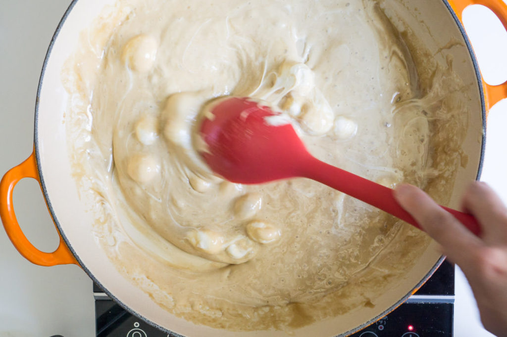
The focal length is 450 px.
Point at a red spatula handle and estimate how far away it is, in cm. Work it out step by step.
Position in the image: (372, 191)
Opposite edges: (302, 166), (480, 232)
Size in the image = √((480 − 302)² + (232 − 166)²) = 190 px
Real size ≈ 12.6 cm
Distance from the camera = focal length × real size / size in the image = 450 × 12.6 / 190 = 29.8 cm
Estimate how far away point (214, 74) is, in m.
0.40
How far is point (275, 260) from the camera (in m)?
0.41
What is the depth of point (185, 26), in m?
0.39
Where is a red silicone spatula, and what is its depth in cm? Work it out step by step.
Position in the image: (283, 155)
Opposite edges: (202, 123), (478, 232)
Size in the image = √((478 − 202)² + (232 − 123)²) = 297 px
Real size ≈ 23.0 cm
Distance from the camera = focal length × real size / size in the image = 450 × 23.0 / 297 = 34.8 cm
